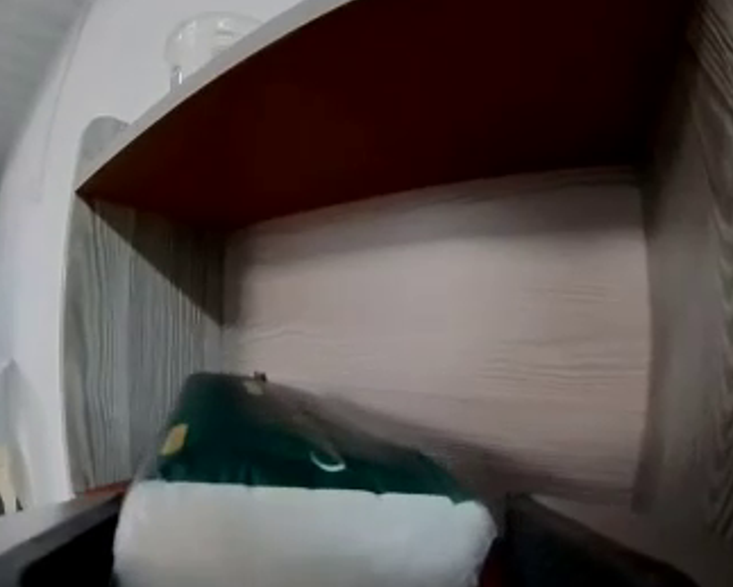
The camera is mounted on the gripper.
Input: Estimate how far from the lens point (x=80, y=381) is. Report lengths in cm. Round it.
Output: 17
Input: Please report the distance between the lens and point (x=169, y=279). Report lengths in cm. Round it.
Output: 23
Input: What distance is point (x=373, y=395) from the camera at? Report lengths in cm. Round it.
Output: 21
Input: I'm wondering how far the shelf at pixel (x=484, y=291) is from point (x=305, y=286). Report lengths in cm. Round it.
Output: 12
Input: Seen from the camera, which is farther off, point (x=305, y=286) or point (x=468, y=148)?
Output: point (x=305, y=286)
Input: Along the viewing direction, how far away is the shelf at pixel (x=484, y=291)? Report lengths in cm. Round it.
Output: 19
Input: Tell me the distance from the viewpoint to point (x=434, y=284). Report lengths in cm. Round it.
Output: 20
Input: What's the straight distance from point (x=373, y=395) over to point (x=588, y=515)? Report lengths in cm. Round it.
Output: 14
